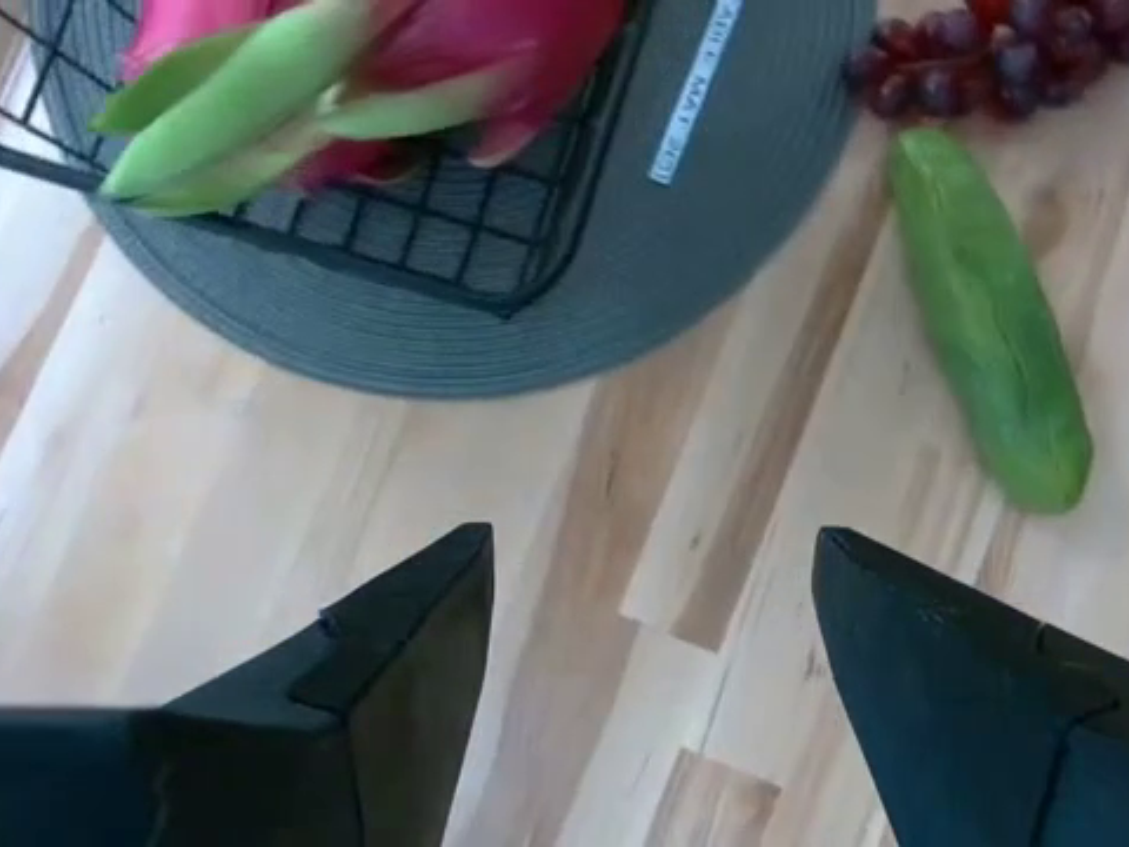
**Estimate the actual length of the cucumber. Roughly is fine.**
161 mm

